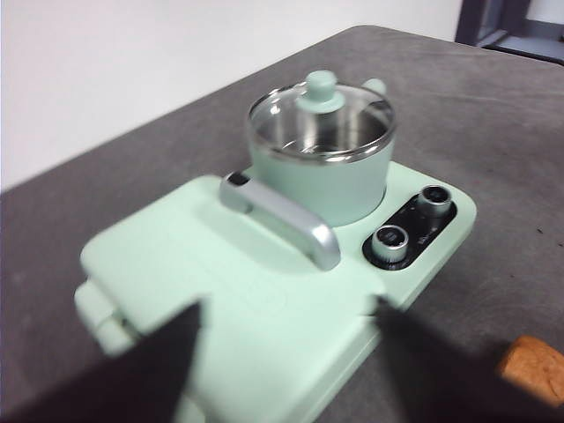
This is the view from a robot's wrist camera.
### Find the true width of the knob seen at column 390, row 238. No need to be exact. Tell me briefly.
The physical width of the knob seen at column 390, row 238 comes out to 3cm.

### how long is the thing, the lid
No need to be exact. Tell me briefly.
Taking its longest dimension, the lid measures about 15cm.

